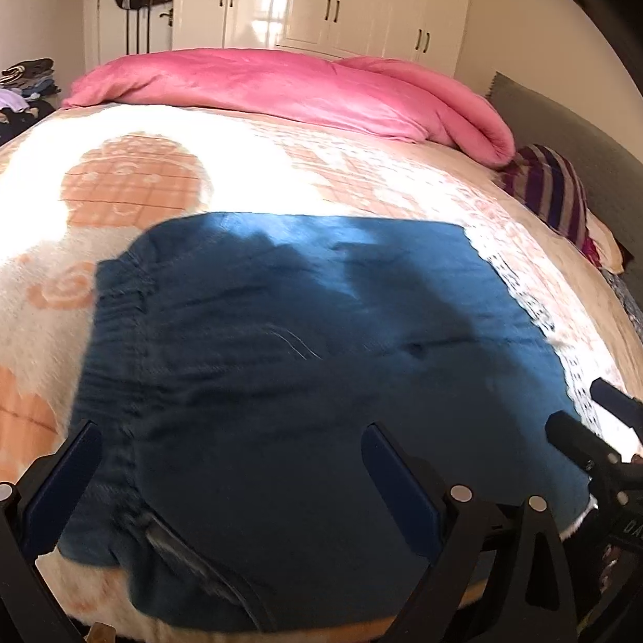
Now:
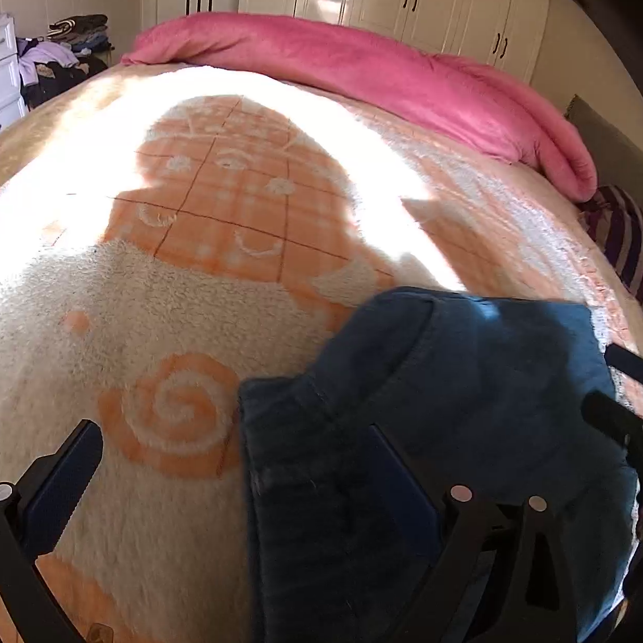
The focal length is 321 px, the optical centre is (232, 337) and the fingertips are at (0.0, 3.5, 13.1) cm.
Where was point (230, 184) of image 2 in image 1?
[118, 183]
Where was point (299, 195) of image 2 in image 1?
[163, 181]
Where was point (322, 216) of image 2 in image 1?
[175, 190]
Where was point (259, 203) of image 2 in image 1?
[134, 190]
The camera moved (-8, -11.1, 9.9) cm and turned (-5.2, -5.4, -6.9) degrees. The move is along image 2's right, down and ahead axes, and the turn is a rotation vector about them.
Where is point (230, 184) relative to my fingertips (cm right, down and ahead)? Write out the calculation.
Match in image 1: (118, 183)
Lens distortion: too large to triangulate
Depth ≈ 23.2 cm
Right of the camera ≈ -0.2 cm
Down from the camera ≈ -12.0 cm
From the fingertips = (right, down, depth) - fingertips = (-0.2, -12.0, 23.2) - (0.0, 3.5, 13.1) = (-0.2, -15.5, 10.1) cm
Would the fingertips close on that exact spot? no
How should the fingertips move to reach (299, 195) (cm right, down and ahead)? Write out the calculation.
Match in image 1: (163, 181)
Lens distortion: too large to triangulate
Depth ≈ 23.4 cm
Right of the camera ≈ 5.3 cm
Down from the camera ≈ -11.3 cm
From the fingertips = (right, down, depth) - fingertips = (5.3, -11.3, 23.4) - (0.0, 3.5, 13.1) = (5.3, -14.8, 10.3) cm
Would the fingertips close on that exact spot? no
